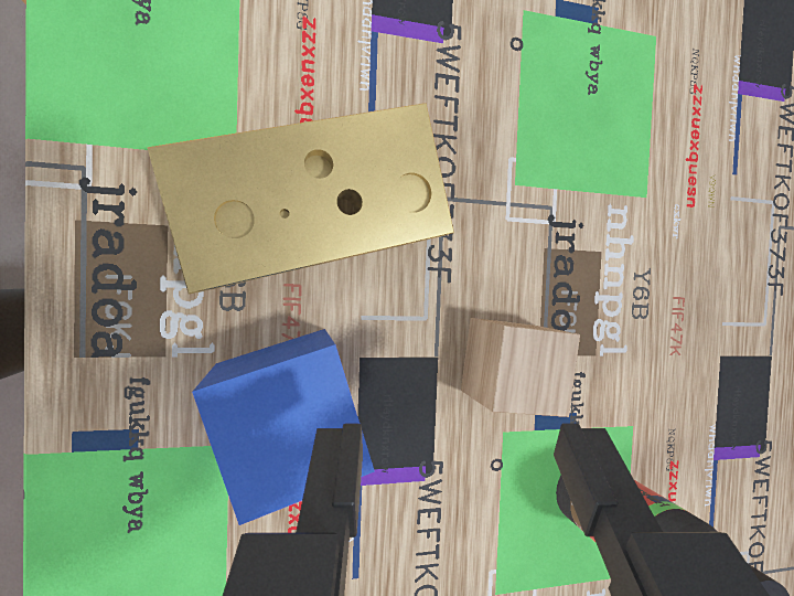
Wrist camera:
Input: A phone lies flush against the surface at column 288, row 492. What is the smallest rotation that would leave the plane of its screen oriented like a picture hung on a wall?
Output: 90 deg
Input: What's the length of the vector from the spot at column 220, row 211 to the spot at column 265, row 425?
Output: 4 in
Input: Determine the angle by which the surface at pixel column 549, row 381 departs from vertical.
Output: 90 deg
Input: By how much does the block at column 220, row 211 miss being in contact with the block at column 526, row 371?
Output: 2 in
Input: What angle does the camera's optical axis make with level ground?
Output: 76 deg
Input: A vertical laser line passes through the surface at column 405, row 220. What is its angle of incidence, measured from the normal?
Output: 0 deg
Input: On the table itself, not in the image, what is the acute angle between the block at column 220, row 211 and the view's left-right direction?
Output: 13 deg
